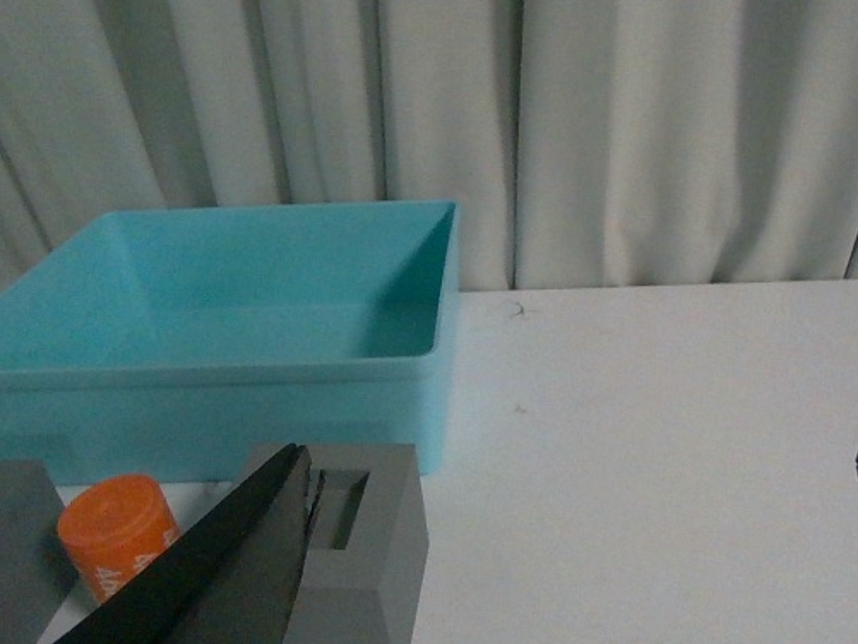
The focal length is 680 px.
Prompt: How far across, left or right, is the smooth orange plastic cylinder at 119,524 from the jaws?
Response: Estimate: 19.0 cm to the left.

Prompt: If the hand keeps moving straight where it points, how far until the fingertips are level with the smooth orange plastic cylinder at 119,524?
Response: Still 14.7 cm.

